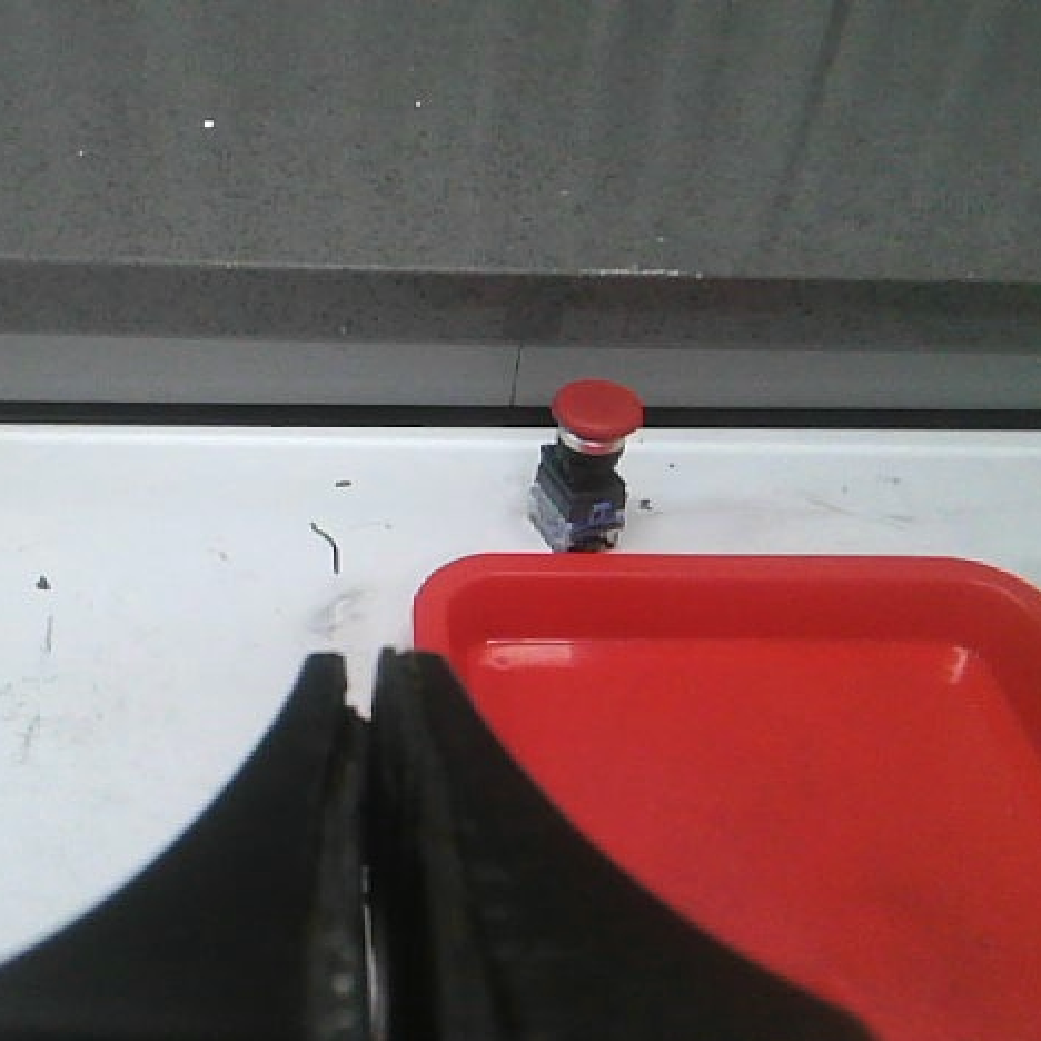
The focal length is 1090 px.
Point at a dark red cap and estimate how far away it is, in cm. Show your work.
Position in the image: (597, 410)
Endpoints: (552, 410), (641, 410)
Apparent size = 641 - 552 = 89 px
Physical size ≈ 3.8 cm
Distance = focal length * physical size / apparent size = 1090 * 3.8 / 89 = 46.5 cm
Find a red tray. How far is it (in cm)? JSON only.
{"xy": [830, 755], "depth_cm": 42.0}
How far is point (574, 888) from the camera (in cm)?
7.4
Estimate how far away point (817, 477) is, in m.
0.551
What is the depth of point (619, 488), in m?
0.480
